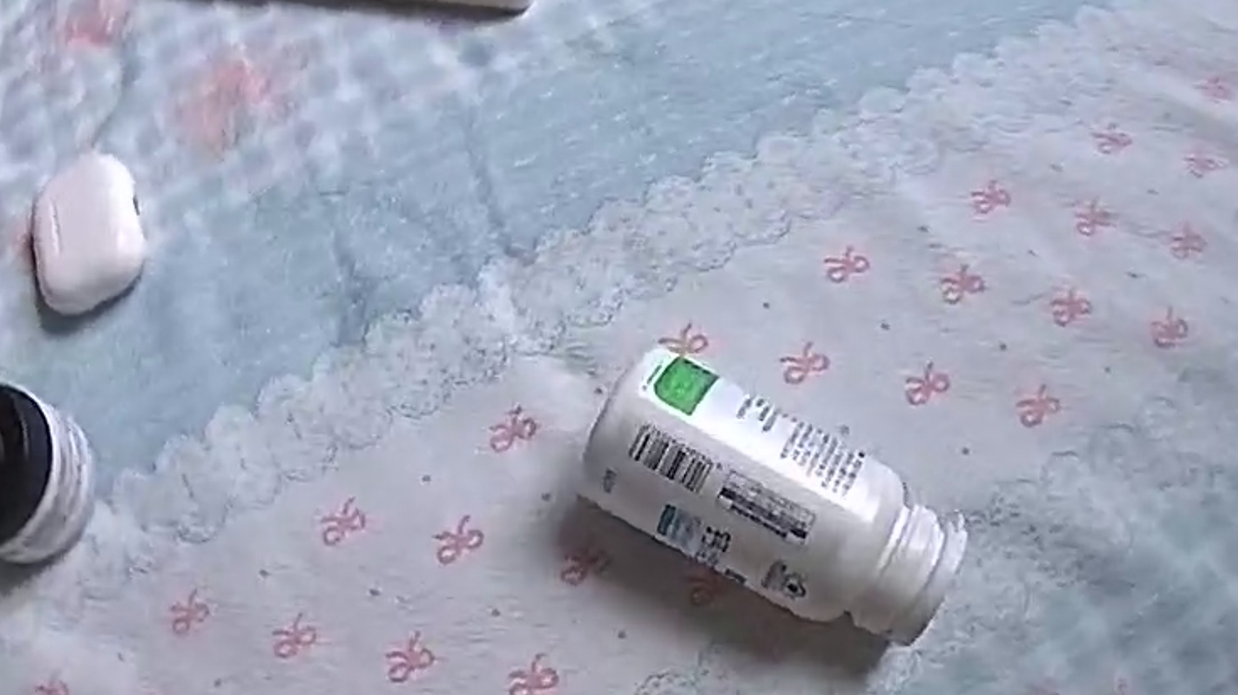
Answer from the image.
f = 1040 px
1. Does the bottle exceed the width that fits between gripper fingers opened to 1.1 inches?
a) No
b) Yes
b
2. For the jar to end up horizontally centred in the image, which way sideways does it need to move?
a) right
b) left
a
3. To get the bottle over to the jar, would it have to go right or left in the image?
a) right
b) left
b
